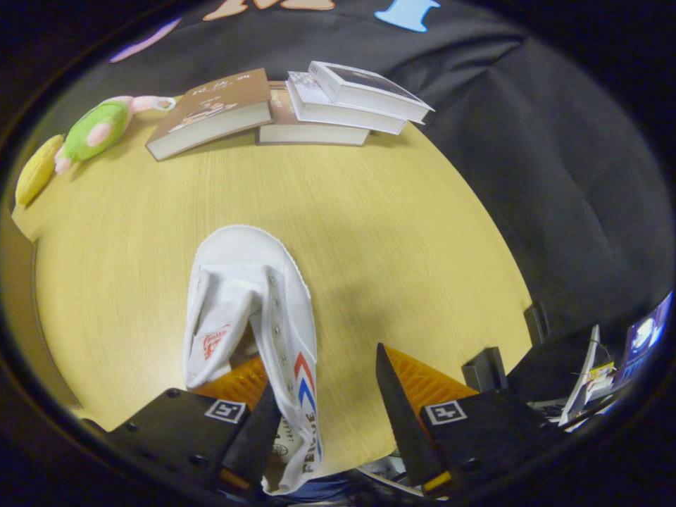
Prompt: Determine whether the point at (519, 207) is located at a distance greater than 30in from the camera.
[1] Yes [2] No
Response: 2

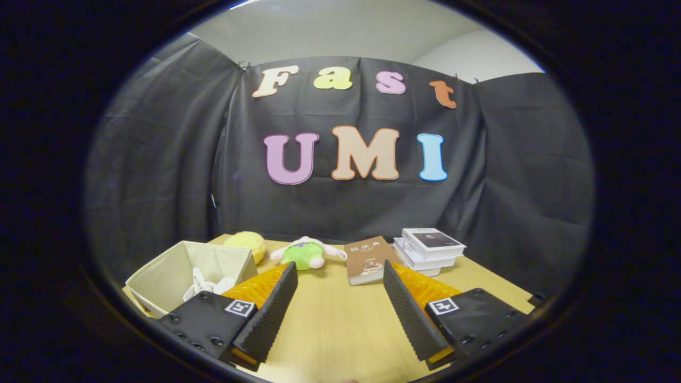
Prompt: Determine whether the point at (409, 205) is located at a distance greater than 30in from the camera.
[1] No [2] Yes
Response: 2

